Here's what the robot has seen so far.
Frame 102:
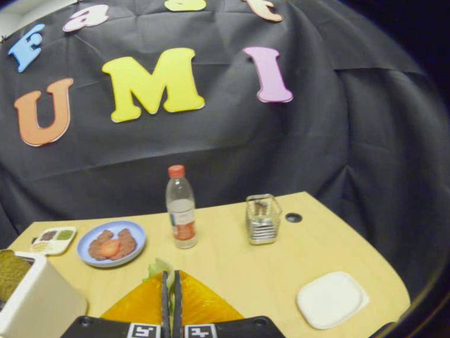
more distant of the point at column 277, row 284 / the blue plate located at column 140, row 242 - The blue plate located at column 140, row 242
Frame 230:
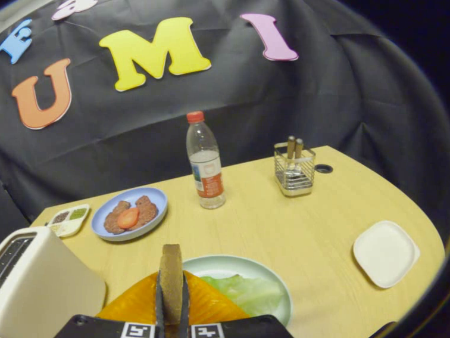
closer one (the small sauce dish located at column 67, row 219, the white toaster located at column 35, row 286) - The white toaster
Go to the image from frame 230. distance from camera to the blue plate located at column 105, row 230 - 0.366 meters
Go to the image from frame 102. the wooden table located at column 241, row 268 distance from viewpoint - 0.371 meters
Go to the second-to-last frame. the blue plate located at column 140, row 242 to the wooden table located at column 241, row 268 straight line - 0.275 meters
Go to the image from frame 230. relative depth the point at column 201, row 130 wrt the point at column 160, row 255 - 0.061 meters
